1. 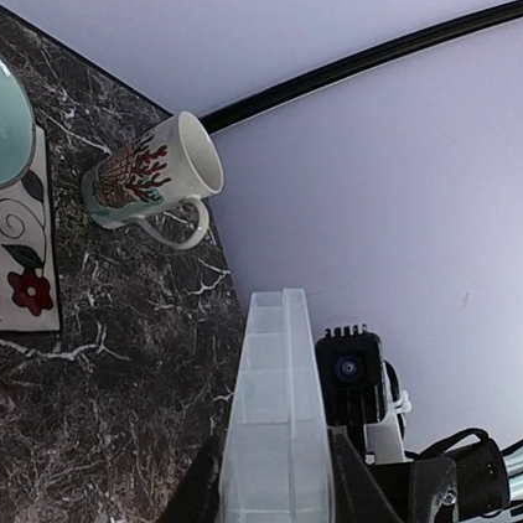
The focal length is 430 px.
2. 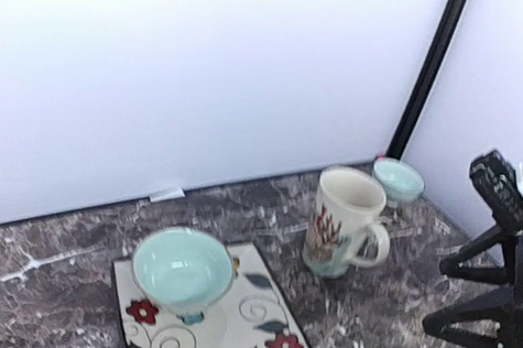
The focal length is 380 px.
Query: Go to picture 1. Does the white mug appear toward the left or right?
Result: left
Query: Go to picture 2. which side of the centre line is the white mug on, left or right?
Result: right
